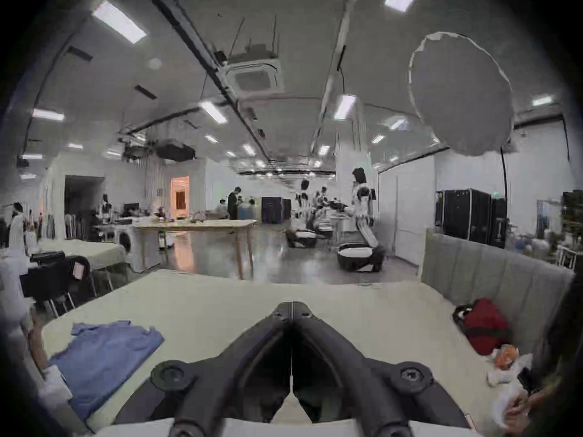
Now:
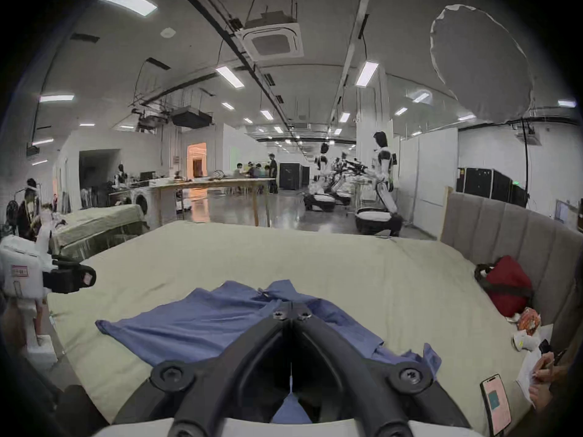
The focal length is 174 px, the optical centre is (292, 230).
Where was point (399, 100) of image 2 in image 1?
[376, 129]
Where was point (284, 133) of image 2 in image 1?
[265, 167]
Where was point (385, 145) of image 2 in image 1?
[363, 180]
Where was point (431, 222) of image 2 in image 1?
[412, 252]
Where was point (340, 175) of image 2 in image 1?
[321, 210]
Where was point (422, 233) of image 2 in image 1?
[403, 261]
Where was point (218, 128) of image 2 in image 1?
[201, 162]
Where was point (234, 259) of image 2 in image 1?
[221, 323]
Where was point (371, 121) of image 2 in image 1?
[350, 152]
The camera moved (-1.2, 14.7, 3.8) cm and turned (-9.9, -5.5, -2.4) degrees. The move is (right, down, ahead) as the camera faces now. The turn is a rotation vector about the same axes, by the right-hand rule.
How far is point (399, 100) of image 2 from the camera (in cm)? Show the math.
In image 1: (376, 129)
Lens distortion: too large to triangulate
Depth by eye ≈ 526.9 cm
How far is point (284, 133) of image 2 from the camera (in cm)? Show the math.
In image 1: (265, 167)
Lens distortion: too large to triangulate
Depth by eye ≈ 748.4 cm
